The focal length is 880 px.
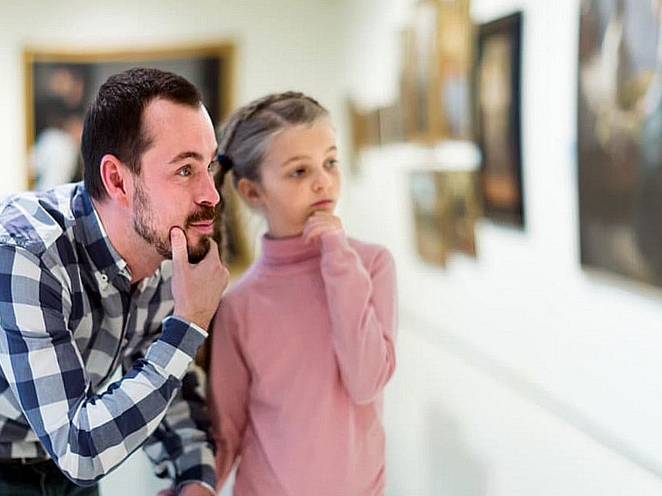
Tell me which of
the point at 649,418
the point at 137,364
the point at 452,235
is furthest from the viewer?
the point at 452,235

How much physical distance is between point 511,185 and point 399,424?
19.8 inches

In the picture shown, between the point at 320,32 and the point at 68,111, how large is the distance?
51 cm

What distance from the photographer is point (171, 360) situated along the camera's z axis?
0.99 m

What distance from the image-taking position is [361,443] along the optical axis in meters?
1.20

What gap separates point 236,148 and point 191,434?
389mm

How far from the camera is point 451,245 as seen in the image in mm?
1751

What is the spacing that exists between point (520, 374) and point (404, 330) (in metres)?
0.24

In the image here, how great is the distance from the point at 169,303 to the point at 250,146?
236 millimetres

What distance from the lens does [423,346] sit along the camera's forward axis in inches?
68.7

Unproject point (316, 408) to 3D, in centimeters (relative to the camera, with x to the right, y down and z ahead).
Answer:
(-2, 21, 117)

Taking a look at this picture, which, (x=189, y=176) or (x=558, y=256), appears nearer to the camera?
(x=189, y=176)

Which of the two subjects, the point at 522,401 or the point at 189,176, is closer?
the point at 189,176

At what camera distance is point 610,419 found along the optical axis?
151cm

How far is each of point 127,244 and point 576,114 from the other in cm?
85

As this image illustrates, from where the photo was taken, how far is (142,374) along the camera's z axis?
99cm

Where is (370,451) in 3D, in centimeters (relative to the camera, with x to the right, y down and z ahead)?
(5, 28, 122)

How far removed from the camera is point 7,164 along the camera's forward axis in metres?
1.58

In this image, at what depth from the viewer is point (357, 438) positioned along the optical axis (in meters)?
1.20

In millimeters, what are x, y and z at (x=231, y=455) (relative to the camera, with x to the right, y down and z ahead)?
(-140, 291, 1225)

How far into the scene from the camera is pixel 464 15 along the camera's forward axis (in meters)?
1.70

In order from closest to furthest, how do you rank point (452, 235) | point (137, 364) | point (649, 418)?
1. point (137, 364)
2. point (649, 418)
3. point (452, 235)

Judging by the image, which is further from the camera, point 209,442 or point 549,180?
point 549,180
